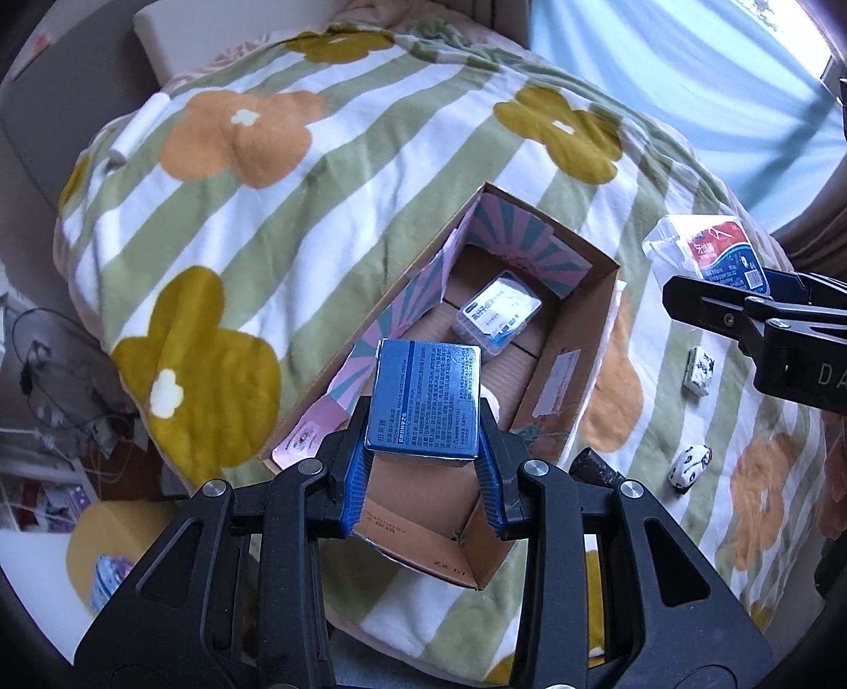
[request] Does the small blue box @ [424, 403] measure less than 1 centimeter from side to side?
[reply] No.
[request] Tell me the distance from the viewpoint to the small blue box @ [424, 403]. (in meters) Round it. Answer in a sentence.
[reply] Seen from the camera, the small blue box @ [424, 403] lies at a depth of 0.10 meters.
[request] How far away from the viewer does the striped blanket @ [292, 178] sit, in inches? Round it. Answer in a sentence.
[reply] The distance from the camera to the striped blanket @ [292, 178] is 14 inches.
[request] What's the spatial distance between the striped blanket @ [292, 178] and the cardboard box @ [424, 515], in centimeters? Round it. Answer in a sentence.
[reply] A straight line from the striped blanket @ [292, 178] to the cardboard box @ [424, 515] would be 41 centimeters long.
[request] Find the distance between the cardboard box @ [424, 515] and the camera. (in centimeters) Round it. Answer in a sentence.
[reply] The camera is separated from the cardboard box @ [424, 515] by 26 centimeters.
